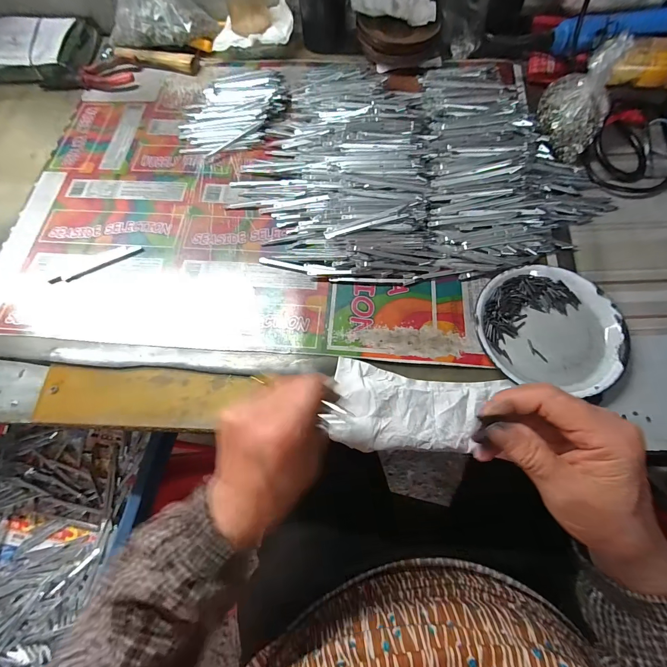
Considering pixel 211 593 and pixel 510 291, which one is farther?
pixel 510 291

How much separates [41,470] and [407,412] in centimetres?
50.2

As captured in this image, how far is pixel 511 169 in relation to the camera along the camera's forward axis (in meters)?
0.344

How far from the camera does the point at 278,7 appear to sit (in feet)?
1.646

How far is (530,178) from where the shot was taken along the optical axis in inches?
14.14

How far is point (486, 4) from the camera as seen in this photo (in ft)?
1.412

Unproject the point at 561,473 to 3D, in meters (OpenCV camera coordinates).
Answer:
(0.131, 0.081, 0.191)

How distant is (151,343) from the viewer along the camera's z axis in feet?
1.111

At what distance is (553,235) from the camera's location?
0.373 m

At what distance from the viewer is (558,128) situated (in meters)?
0.401

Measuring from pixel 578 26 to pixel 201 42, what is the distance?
51.2 cm

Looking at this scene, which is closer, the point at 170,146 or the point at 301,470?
the point at 301,470

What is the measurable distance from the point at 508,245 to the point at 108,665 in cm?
46.8

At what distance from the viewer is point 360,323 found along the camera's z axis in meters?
0.339

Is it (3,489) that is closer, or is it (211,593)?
(211,593)

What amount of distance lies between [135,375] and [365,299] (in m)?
0.243

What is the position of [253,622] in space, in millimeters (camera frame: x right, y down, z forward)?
(-86, 314, 359)

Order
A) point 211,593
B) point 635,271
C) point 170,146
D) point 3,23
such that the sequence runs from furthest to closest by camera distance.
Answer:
point 3,23
point 170,146
point 635,271
point 211,593

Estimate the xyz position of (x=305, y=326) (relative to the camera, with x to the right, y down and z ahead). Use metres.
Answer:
(-0.029, -0.007, 0.339)

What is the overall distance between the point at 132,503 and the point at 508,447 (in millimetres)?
394

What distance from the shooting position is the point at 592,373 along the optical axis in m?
0.308

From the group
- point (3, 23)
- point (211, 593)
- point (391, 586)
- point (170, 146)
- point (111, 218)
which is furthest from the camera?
point (3, 23)

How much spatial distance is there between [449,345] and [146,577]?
0.971 feet
